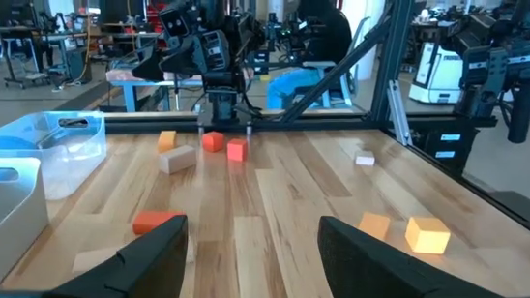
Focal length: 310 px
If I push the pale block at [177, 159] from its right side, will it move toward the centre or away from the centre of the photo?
Away from the centre
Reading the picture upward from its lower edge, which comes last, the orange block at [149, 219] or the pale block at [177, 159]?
The pale block
